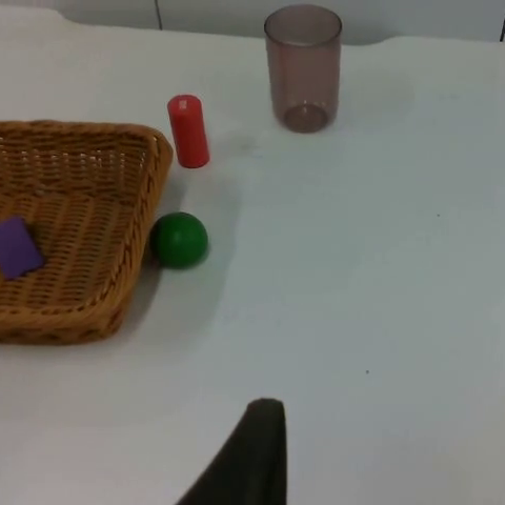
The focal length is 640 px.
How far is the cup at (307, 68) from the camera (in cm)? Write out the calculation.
Physical size ≈ 6.4 cm
Edges: (268, 68), (339, 68)
Apparent size = 339 - 268 = 71 px
Distance = focal length · physical size / apparent size = 640 · 6.4 / 71 = 57.7 cm
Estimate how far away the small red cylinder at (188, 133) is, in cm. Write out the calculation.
Physical size ≈ 6.6 cm
Edges: (183, 95), (194, 167)
Apparent size = √((194 - 183)² + (167 - 95)²) = 73 px
Distance = focal length · physical size / apparent size = 640 · 6.6 / 73 = 57.9 cm
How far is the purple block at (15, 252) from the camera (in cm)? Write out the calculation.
Physical size ≈ 4.3 cm
Edges: (0, 222), (26, 272)
Apparent size = √((26 - 0)² + (272 - 222)²) = 56 px
Distance = focal length · physical size / apparent size = 640 · 4.3 / 56 = 49.1 cm
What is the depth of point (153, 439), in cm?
41.2
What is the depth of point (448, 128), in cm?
63.1
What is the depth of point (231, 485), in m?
0.084
